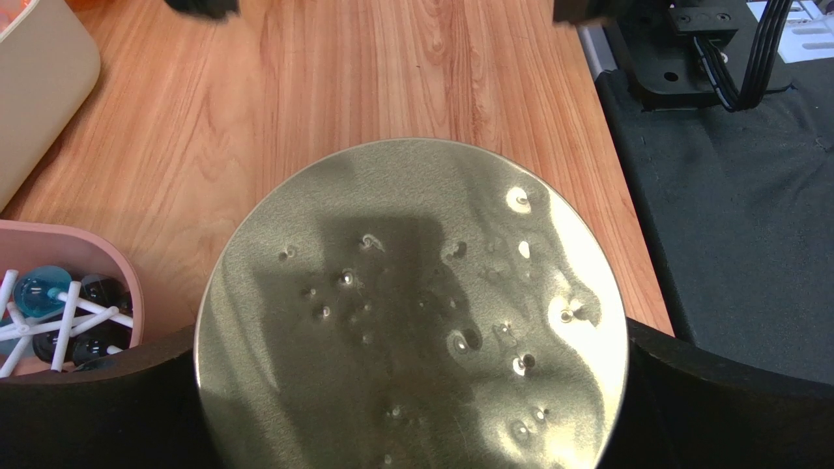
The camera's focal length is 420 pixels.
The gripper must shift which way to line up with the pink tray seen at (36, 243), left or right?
left
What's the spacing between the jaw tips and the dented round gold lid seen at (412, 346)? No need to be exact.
7 cm
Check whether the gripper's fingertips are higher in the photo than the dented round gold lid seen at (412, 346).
yes
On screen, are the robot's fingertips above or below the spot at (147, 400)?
above
